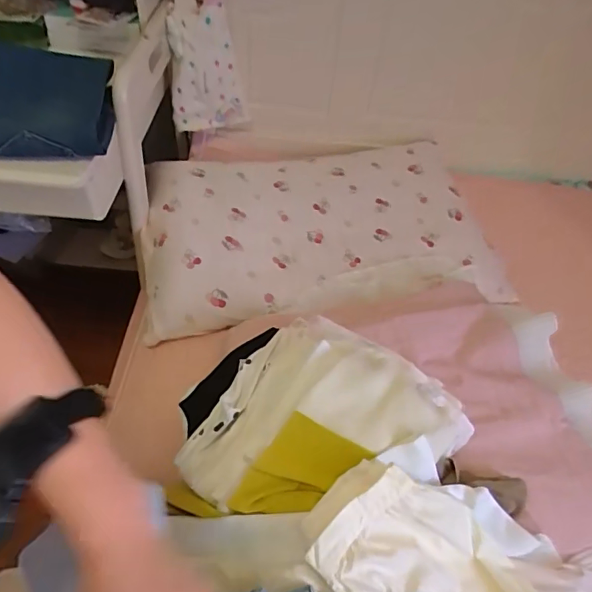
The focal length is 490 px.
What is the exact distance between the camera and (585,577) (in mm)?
530

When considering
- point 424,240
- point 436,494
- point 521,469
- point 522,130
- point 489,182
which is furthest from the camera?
point 522,130

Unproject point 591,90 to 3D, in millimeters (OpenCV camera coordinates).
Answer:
(795, -552, 1314)

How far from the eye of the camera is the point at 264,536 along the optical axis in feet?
1.66

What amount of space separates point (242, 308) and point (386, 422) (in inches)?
14.79

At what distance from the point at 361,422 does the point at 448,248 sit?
514 mm

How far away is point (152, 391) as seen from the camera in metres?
0.87

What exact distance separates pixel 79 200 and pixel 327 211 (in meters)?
0.47

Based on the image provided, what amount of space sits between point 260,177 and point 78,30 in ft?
1.50

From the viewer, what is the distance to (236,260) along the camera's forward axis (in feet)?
2.96

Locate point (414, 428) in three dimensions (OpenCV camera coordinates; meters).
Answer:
(0.135, 0.150, 0.554)

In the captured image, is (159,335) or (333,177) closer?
(159,335)

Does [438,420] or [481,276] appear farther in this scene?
[481,276]

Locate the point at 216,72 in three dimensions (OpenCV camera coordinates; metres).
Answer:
(-0.171, -0.481, 1.052)

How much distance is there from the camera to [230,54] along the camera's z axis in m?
1.02

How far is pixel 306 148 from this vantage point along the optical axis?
1.20 m

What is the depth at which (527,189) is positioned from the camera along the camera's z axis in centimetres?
117.9

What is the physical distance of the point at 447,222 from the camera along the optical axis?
98.3 centimetres

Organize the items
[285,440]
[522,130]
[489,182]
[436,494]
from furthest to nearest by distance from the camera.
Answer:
1. [522,130]
2. [489,182]
3. [285,440]
4. [436,494]

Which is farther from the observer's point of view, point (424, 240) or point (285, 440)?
point (424, 240)

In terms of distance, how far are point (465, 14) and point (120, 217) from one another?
1.04 metres

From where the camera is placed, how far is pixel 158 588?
284mm

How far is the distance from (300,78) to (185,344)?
639 millimetres
